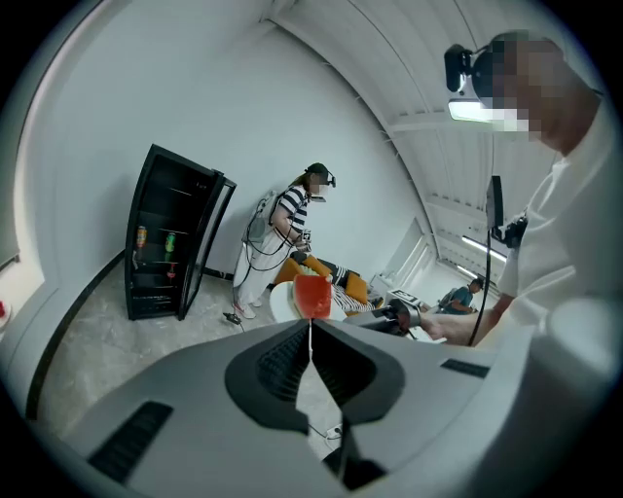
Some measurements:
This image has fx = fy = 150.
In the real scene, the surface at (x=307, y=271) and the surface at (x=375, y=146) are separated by 1.90 m, point to point.
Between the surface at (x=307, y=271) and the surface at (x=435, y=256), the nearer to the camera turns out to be the surface at (x=307, y=271).
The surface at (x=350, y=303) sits 1.87 m from the camera.
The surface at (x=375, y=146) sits 1.67 m from the camera.
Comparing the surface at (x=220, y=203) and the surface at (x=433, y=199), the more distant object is the surface at (x=433, y=199).
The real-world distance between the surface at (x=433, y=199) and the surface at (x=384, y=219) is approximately 1.33 m.
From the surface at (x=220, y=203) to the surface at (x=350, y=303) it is 1.85 m.
